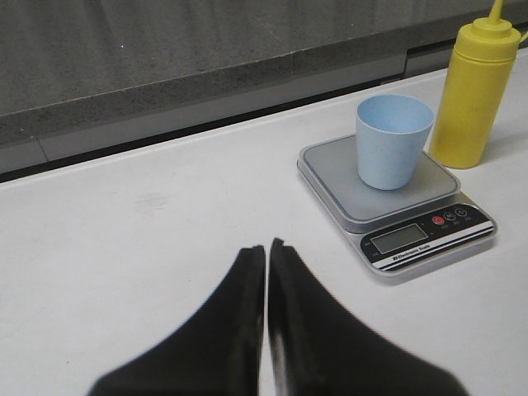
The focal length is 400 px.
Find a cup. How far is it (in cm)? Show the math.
Position in the image: (393, 139)
Endpoints: (395, 94), (395, 189)
Size in pixels = 189 - 94 = 95 px
Real size: about 10.1 cm
Depth = focal length * real size / size in pixels = 400 * 10.1 / 95 = 42.5 cm
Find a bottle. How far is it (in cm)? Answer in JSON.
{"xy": [474, 91], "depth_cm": 44.1}
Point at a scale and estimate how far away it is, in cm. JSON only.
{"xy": [397, 199], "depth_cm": 43.5}
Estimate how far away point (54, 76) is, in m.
0.59
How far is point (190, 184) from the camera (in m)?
0.53
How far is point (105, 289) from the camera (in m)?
0.41
